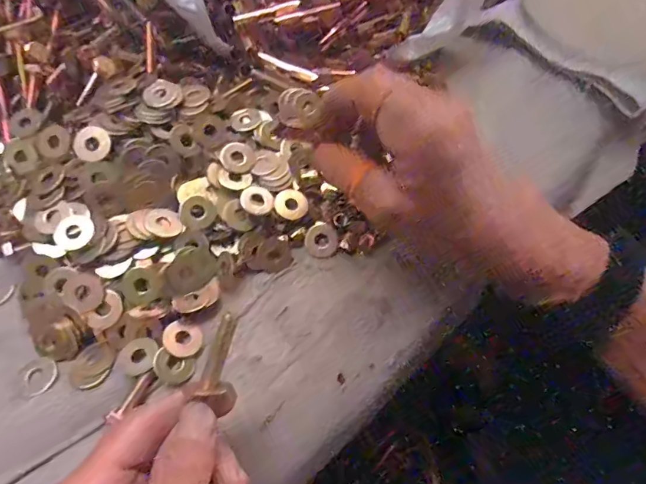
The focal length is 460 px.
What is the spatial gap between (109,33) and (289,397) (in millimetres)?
273

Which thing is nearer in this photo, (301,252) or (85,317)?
(85,317)

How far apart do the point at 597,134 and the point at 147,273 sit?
1.051ft

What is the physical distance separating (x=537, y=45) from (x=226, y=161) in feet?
0.855

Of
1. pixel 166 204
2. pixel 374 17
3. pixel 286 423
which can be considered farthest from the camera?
pixel 374 17

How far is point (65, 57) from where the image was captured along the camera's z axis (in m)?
0.308

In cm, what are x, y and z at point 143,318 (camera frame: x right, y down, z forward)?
(-9.9, 4.2, 25.4)

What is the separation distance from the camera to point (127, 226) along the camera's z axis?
10.15 inches

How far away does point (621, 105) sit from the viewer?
1.068ft

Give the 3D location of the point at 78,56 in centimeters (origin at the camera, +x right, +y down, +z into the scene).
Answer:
(-16.5, -12.5, 31.1)

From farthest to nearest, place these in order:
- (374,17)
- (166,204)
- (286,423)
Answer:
(374,17) → (166,204) → (286,423)

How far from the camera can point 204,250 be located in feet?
0.901

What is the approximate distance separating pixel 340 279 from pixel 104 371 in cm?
13.9

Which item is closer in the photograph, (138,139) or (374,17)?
(138,139)

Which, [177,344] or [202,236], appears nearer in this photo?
[177,344]

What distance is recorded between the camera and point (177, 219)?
10.69 inches

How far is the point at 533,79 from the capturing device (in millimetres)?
352

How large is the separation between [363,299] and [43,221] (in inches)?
7.28

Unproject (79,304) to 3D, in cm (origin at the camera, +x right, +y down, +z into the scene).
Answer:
(-13.1, 3.4, 24.8)

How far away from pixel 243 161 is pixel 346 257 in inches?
3.50

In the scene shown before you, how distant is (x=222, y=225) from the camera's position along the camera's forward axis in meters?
0.280

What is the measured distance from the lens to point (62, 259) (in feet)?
0.835

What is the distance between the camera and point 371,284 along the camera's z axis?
0.275 metres
